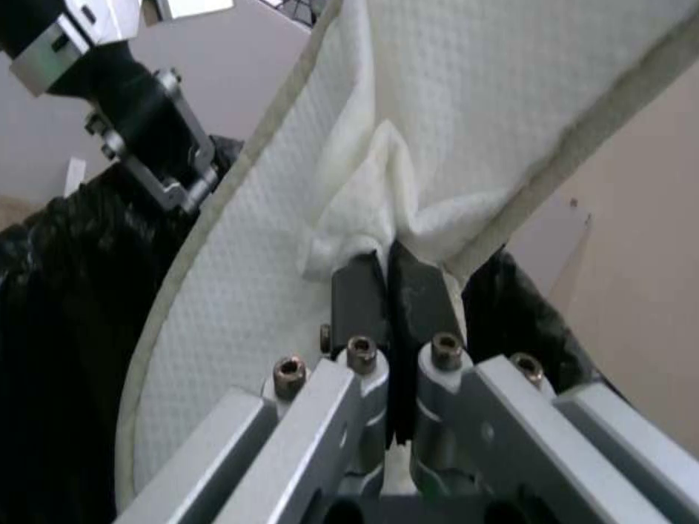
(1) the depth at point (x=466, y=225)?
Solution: Around 5.1 inches.
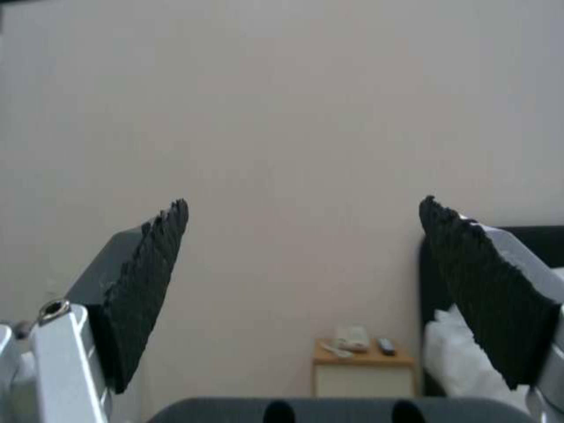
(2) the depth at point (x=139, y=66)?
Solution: Around 67.4 inches.
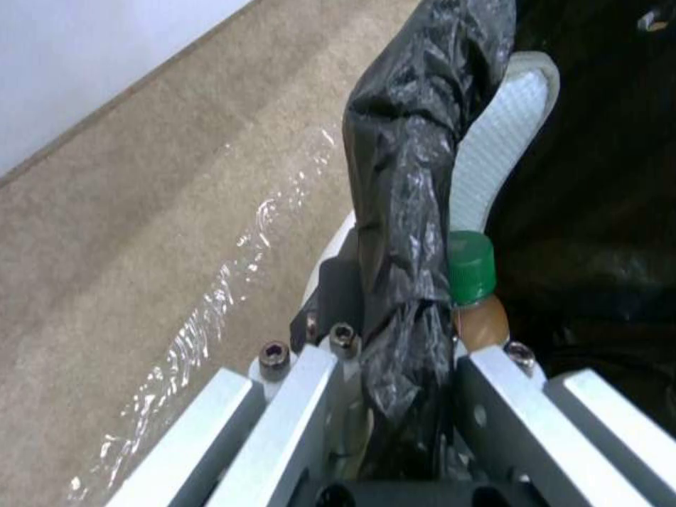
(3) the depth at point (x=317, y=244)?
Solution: Around 19.7 inches.
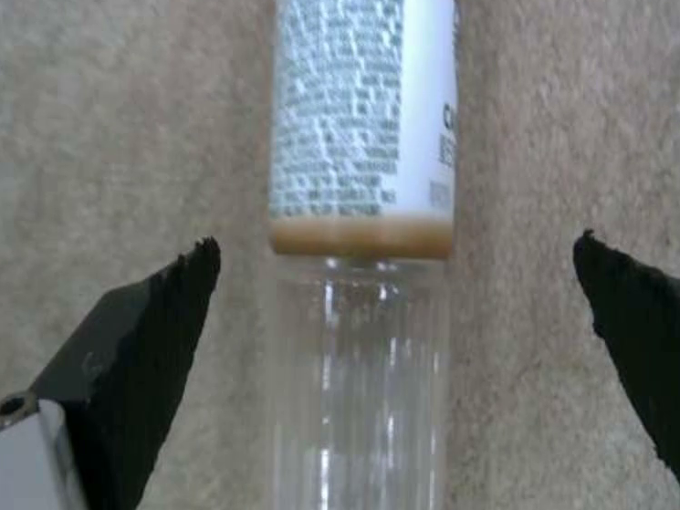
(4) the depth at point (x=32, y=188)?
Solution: Around 6.9 inches.
